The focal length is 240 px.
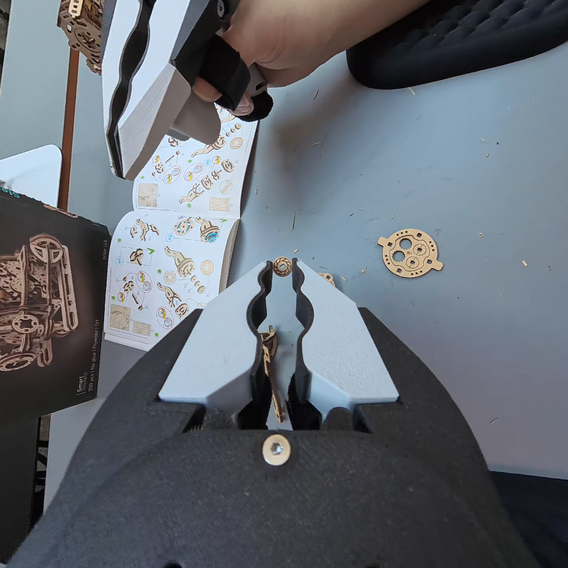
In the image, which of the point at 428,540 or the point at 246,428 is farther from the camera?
the point at 246,428

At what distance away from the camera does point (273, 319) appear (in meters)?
0.225

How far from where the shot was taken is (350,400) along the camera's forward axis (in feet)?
0.208

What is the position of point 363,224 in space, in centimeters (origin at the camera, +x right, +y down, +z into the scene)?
(7.1, -5.4, 21.4)

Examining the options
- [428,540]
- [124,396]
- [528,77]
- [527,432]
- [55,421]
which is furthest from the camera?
[55,421]

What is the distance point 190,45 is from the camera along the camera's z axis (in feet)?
0.389

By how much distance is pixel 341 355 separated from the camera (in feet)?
0.248

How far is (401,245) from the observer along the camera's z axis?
203 mm

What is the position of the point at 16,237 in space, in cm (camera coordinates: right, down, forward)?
(-23.0, -4.0, 20.5)

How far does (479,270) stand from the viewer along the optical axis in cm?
18.5

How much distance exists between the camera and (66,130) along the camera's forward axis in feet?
1.115

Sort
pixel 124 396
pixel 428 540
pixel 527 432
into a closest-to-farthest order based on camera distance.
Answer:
pixel 428 540, pixel 124 396, pixel 527 432

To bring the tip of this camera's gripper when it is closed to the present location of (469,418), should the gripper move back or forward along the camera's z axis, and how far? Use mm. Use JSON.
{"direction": "forward", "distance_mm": 22}

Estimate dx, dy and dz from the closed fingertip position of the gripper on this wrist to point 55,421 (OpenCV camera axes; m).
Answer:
(-0.265, 0.174, 0.123)

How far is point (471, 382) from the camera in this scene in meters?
0.177

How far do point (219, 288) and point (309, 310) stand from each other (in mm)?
152

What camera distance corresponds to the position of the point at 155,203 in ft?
0.898

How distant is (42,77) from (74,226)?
0.328 m

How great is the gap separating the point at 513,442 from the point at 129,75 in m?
0.340

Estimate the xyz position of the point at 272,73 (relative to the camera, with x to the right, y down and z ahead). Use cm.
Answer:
(-1.0, -17.7, 20.0)

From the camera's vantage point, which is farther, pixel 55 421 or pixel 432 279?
pixel 55 421

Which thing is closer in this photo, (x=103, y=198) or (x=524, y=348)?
(x=524, y=348)

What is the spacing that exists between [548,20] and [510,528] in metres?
0.318

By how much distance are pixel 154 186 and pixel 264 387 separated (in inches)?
9.87

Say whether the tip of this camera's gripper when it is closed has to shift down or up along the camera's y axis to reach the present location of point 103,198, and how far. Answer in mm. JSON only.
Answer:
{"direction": "up", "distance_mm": 94}

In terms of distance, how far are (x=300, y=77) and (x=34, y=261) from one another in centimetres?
28.8

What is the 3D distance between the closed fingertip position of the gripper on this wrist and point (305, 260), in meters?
0.074
